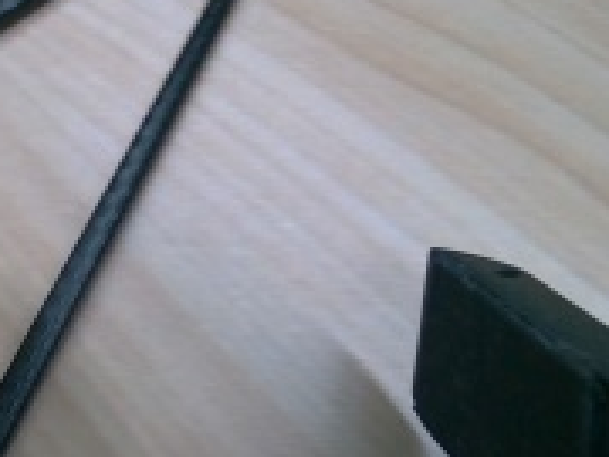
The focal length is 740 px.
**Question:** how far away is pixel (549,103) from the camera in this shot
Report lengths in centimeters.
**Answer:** Close to 15.1 cm.

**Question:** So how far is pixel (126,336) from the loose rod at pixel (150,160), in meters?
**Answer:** About 0.033 m, straight-line.

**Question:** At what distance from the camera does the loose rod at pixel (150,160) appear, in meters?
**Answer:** 0.127 m or so.

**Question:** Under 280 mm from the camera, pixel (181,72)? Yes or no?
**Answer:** yes

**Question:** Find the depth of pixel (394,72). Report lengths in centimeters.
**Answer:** Estimated at 14.8 cm.

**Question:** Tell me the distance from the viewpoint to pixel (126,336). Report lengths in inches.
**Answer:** Pixel (126,336) sits about 4.4 in away.

